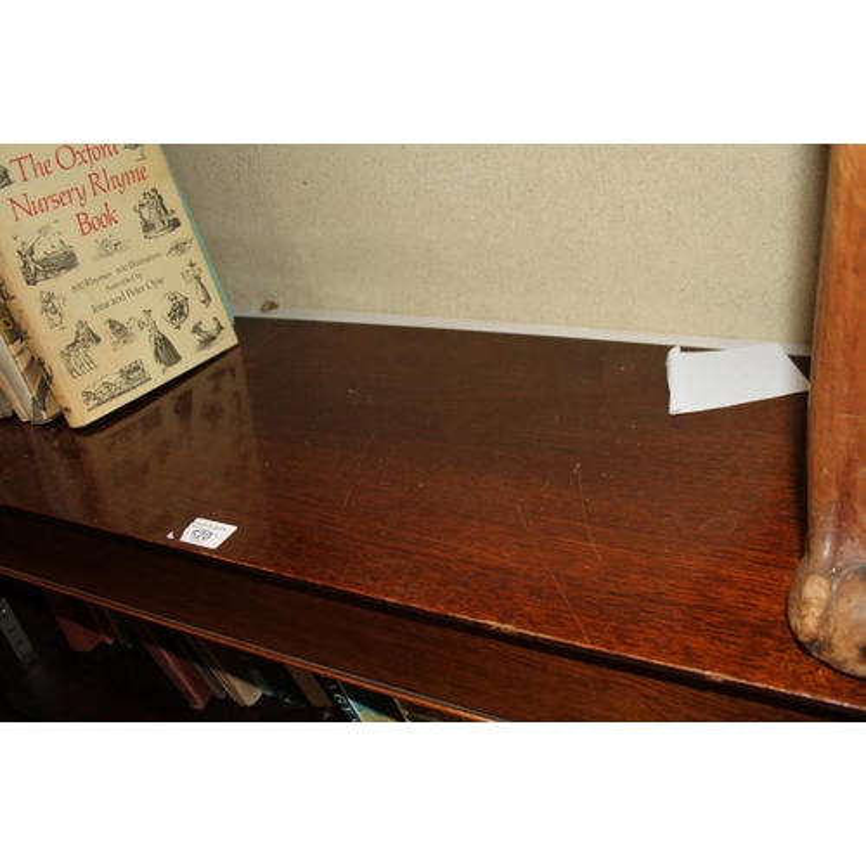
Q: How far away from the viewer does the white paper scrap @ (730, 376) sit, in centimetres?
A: 114.5 centimetres
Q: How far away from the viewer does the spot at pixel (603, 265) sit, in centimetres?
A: 122.9 centimetres
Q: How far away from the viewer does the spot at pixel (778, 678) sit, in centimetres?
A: 84.1 centimetres
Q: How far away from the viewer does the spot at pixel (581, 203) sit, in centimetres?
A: 119.8 centimetres
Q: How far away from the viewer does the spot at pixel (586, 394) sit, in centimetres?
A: 115.9 centimetres
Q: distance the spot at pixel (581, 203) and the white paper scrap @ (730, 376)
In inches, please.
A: 8.9 inches
